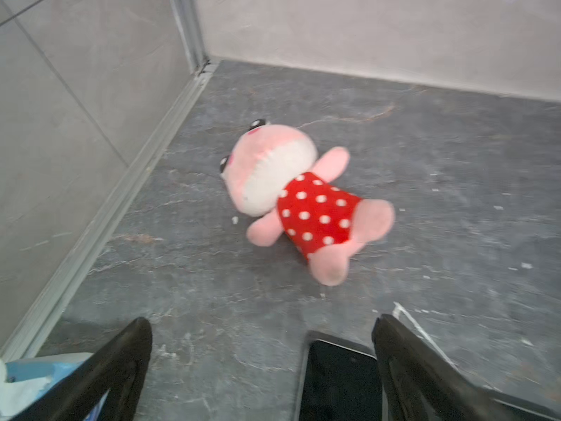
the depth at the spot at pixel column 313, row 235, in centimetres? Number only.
23.3
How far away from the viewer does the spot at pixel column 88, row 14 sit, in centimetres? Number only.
28.1
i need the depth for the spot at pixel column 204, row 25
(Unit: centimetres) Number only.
47.4
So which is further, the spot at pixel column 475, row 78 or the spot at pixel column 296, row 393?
spot at pixel column 475, row 78
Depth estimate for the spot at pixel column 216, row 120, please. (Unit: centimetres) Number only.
39.2
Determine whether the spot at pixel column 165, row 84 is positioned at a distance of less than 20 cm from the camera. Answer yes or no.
no
